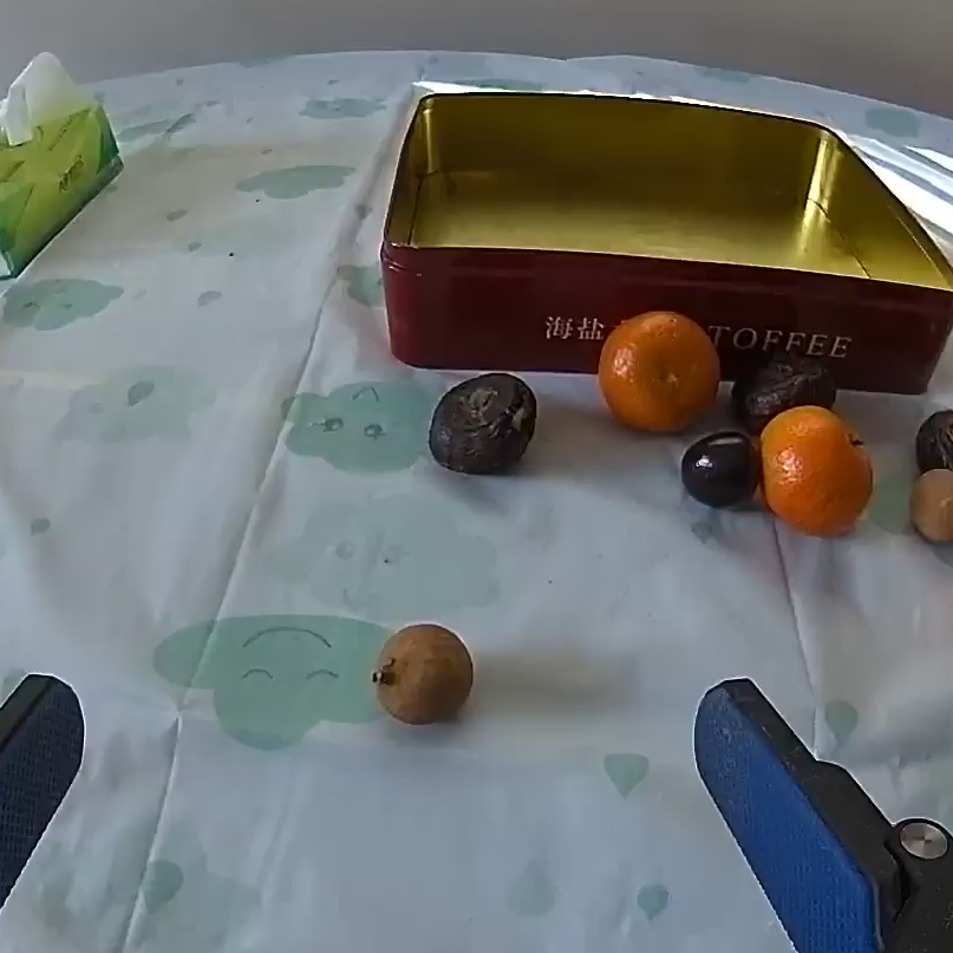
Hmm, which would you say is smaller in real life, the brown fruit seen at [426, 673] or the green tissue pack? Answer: the brown fruit
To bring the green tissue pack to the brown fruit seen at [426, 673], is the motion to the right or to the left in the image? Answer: right
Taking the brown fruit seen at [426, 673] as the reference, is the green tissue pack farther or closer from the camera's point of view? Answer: farther
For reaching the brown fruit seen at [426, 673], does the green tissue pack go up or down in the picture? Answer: down
